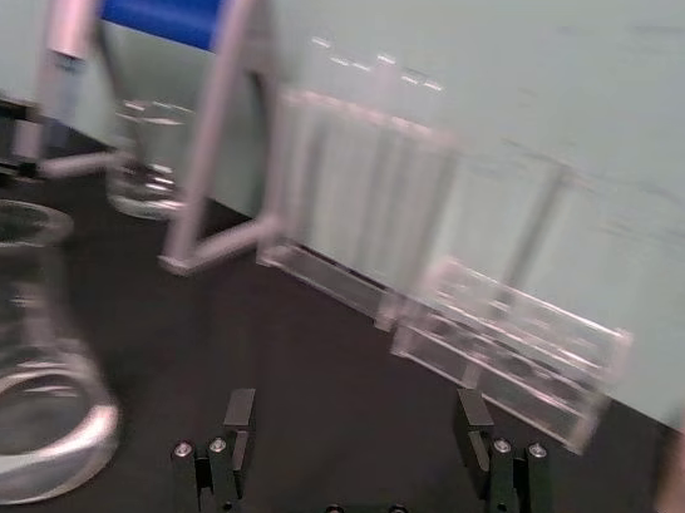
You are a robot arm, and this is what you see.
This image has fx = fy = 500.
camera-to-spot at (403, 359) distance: 43 centimetres.
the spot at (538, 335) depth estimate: 44 centimetres.
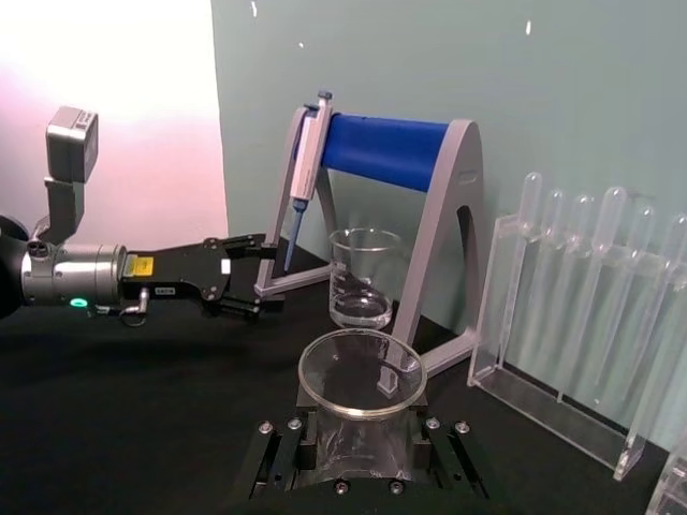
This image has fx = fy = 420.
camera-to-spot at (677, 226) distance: 30 centimetres.
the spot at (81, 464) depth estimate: 34 centimetres.
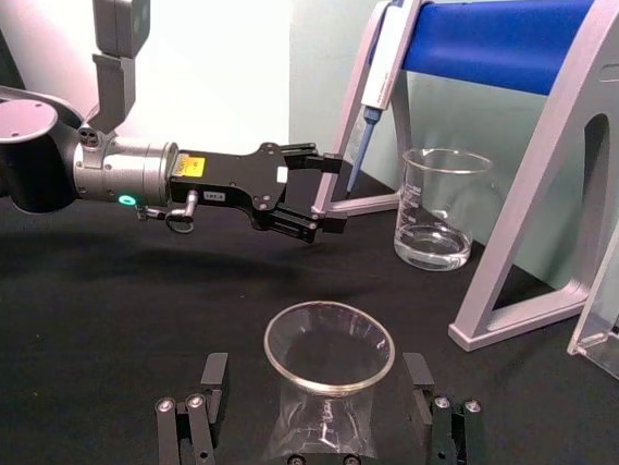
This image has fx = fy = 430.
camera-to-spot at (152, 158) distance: 34 centimetres.
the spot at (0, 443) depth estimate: 27 centimetres.
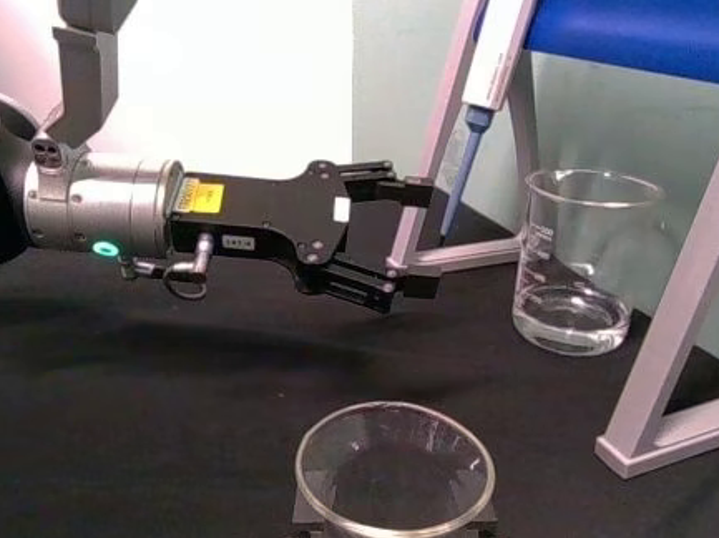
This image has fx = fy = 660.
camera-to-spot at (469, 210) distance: 76 centimetres.
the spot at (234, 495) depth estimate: 34 centimetres.
